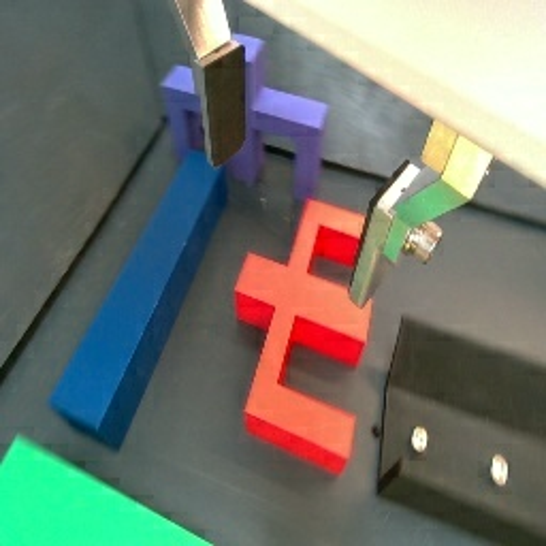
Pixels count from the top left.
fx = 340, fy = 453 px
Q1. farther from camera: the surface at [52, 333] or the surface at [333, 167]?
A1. surface at [333, 167]

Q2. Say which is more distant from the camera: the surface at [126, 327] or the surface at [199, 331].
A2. surface at [199, 331]

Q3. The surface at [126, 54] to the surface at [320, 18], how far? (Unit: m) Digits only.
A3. 0.362

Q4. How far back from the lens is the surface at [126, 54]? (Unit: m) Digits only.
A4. 0.362

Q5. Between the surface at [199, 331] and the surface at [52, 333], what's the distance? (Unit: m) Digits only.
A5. 0.118

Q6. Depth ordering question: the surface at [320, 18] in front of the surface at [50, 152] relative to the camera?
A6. yes

